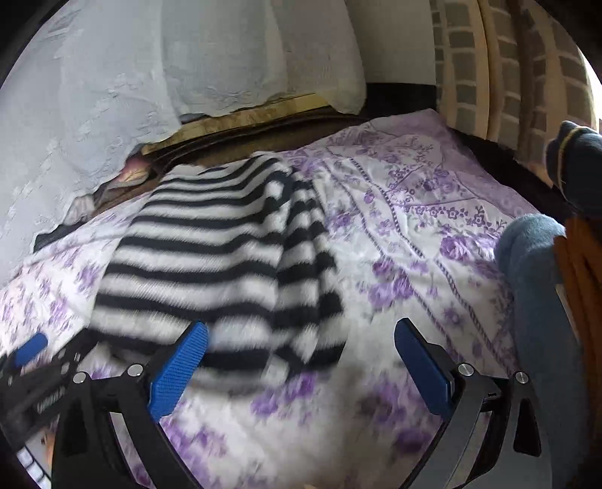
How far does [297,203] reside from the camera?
167 mm

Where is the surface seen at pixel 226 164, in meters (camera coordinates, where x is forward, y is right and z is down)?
(0.255, -0.093, -0.110)

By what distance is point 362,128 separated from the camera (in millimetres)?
315

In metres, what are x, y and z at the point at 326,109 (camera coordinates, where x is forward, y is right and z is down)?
(0.456, 0.053, -0.338)

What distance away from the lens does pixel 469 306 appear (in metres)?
0.136

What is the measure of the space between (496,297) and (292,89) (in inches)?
20.39

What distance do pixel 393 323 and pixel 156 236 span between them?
19.0 centimetres

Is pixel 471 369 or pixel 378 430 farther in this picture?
pixel 378 430

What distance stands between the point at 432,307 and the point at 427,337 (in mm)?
25

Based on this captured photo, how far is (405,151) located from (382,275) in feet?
0.611

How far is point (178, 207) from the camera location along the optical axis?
18.9cm

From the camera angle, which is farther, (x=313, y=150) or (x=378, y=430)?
(x=313, y=150)

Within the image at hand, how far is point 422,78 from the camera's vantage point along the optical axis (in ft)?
1.150

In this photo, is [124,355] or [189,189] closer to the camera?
[124,355]

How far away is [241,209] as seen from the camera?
18.6 cm

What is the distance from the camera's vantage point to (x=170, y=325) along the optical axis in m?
0.108

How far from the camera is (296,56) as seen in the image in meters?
0.368

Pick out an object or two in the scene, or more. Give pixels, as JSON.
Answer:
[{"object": "dark sock", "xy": [576, 166]}]
